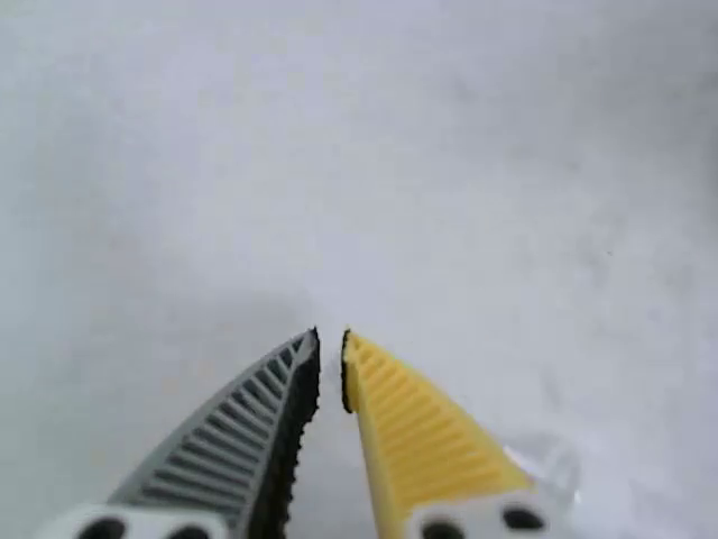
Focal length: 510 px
(1) camera to the point at x=687, y=151 distance pls
Solution: 12.6 cm
(2) Check which of the point at x=693, y=267 and the point at x=517, y=514 is farther from the camera.
Solution: the point at x=693, y=267
(3) what is distance of the point at x=7, y=179 to the camera
Solution: 15.8 cm
(4) Distance to the point at x=12, y=343 exceeds distance to the point at x=690, y=440 by how much?
Solution: 3.1 cm
